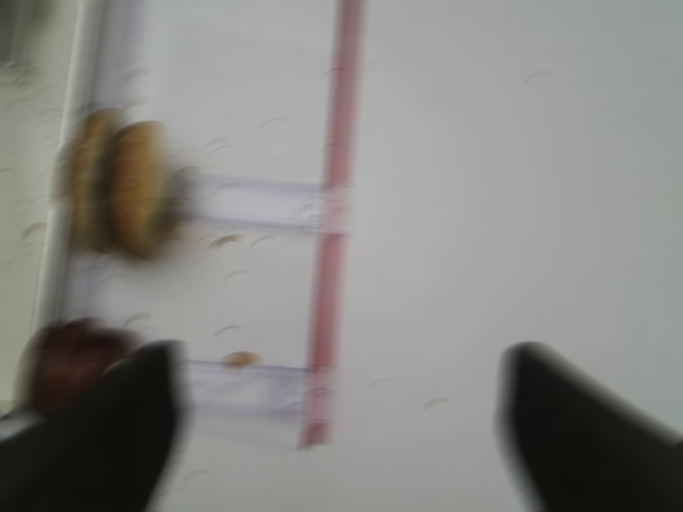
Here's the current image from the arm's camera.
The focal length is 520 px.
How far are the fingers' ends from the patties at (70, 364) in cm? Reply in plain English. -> The patties at (70, 364) is located 24.7 cm from the end effector's fingertips.
